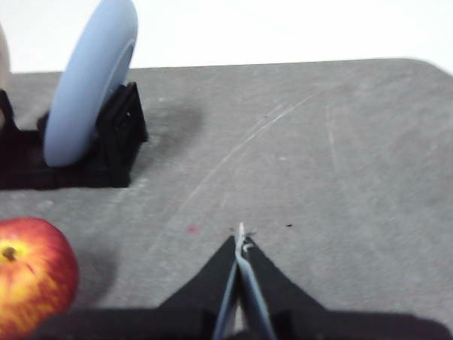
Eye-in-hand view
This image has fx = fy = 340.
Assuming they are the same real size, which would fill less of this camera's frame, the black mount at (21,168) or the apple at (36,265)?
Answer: the black mount
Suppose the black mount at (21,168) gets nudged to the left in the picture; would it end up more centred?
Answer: no
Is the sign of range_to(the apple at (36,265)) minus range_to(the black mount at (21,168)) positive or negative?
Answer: negative
